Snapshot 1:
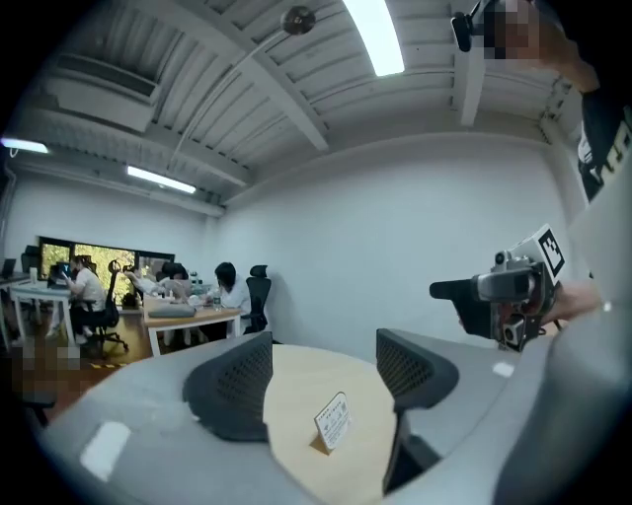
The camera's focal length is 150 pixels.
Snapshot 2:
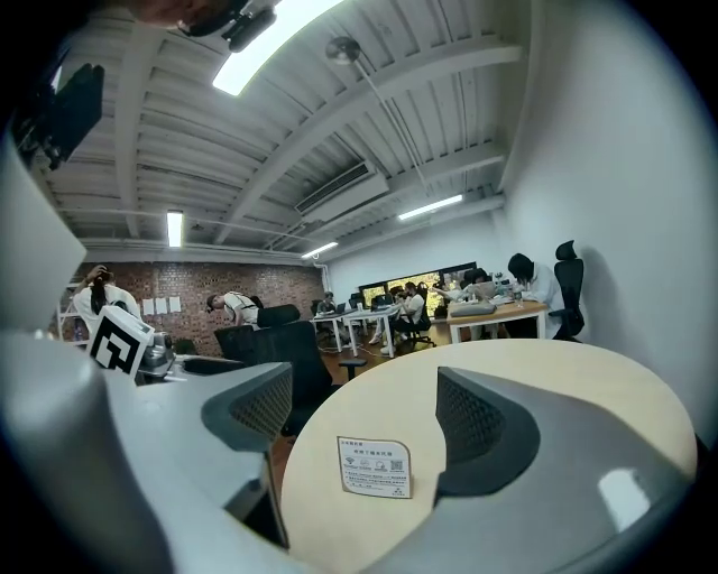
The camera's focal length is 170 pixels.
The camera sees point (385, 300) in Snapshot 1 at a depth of 4.2 ft.
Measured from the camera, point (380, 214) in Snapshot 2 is 12.8 ft away.
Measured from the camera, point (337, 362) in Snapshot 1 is 1.9 ft away.
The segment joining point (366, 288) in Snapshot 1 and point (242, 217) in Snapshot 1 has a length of 8.1 ft.
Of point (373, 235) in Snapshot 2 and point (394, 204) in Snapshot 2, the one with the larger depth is point (373, 235) in Snapshot 2.
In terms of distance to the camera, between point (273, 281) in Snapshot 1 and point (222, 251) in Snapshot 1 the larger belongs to point (222, 251) in Snapshot 1.
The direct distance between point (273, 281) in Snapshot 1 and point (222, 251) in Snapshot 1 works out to 5.7 ft.
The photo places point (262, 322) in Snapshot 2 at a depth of 3.6 ft.
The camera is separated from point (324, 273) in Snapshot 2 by 17.9 ft.
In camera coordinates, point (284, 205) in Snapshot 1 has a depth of 6.6 ft.
